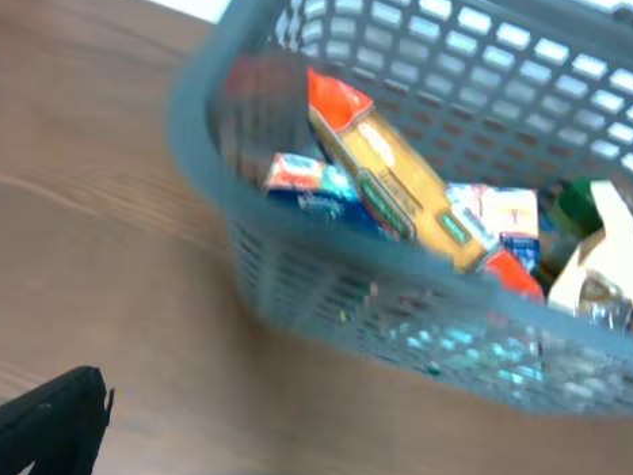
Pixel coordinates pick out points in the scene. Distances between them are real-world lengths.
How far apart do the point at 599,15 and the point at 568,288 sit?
0.22 m

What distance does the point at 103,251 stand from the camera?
450 millimetres

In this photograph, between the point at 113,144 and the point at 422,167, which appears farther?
the point at 113,144

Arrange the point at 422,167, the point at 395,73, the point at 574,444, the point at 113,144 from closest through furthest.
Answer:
the point at 574,444, the point at 422,167, the point at 395,73, the point at 113,144

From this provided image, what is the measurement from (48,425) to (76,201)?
0.45m

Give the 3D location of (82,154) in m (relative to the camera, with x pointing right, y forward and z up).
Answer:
(-0.266, 0.496, 0.095)

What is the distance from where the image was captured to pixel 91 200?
1.551 feet

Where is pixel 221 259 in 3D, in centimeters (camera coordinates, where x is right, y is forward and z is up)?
(-10.2, 47.4, -2.4)

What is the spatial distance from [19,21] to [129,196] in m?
0.30

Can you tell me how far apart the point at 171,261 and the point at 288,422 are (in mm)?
201

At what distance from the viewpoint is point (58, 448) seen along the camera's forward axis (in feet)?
0.27

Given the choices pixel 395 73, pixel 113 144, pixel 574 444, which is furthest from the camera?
pixel 113 144

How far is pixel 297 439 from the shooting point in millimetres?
410

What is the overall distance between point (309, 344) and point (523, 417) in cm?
24.2

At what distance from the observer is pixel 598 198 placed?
389mm

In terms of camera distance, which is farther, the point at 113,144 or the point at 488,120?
the point at 113,144

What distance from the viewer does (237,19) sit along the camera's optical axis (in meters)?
0.26

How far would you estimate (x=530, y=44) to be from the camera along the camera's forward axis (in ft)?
1.23

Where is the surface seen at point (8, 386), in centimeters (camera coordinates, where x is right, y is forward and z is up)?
(-26.8, 37.9, -12.9)

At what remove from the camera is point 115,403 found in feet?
1.28

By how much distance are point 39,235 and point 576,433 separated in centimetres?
49.3

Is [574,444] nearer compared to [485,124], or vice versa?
[574,444]

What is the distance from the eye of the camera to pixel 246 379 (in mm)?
424
